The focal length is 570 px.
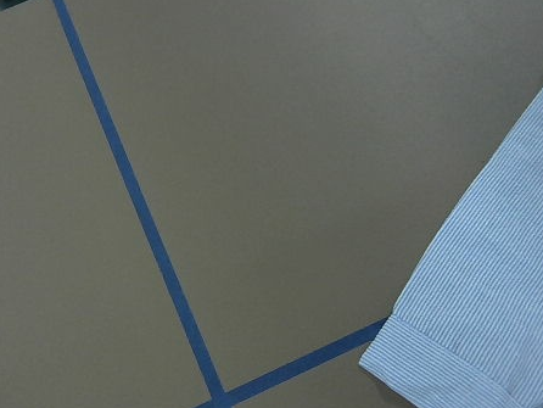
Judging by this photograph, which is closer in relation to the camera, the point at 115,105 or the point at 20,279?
the point at 20,279

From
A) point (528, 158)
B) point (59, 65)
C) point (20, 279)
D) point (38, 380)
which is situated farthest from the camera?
point (59, 65)

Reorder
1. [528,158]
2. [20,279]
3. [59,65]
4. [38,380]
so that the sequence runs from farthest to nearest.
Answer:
[59,65], [528,158], [20,279], [38,380]

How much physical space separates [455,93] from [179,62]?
0.233m

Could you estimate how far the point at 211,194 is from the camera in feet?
1.469

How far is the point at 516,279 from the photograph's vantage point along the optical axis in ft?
1.390

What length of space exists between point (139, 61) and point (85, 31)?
0.061 meters

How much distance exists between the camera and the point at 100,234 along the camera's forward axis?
43.6 cm

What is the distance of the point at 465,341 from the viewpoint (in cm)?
40.7

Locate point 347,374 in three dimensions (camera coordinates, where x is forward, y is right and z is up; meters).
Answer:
(0.401, 0.053, -0.120)

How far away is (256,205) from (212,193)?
36mm

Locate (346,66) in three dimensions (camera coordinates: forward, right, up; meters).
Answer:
(0.487, 0.063, 0.116)

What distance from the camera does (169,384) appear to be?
39.8 cm

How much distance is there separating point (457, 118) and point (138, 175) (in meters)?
0.262

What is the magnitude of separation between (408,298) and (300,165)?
132 mm

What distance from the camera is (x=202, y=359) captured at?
0.404 m

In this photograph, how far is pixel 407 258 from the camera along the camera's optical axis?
0.430m

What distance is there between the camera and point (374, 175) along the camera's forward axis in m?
0.453

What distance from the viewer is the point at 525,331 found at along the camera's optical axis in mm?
410

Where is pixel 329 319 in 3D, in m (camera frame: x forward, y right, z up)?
(0.414, 0.042, -0.084)

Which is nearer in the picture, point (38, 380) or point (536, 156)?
point (38, 380)

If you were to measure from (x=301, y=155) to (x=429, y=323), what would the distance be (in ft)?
0.524

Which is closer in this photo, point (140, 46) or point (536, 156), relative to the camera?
point (536, 156)
